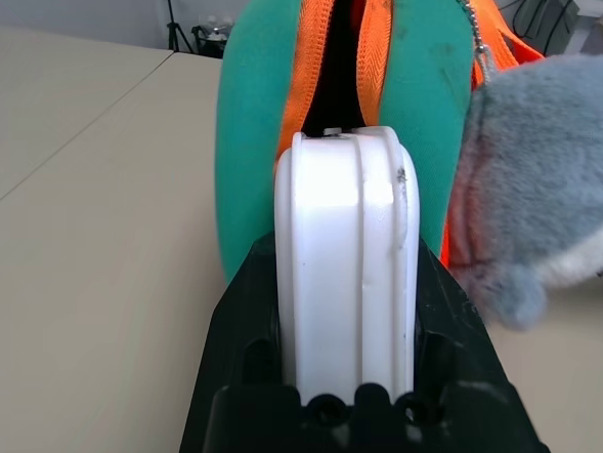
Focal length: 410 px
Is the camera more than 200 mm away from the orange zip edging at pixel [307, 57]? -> Nope
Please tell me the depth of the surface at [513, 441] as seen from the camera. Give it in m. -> Its depth is about 0.057 m.
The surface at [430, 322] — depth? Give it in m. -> Close to 0.078 m.
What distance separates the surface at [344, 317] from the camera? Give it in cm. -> 8.1 cm or so.
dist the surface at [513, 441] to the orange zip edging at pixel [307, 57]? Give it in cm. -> Around 11.5 cm.
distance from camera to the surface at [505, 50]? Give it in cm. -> I'd say 15.0 cm.
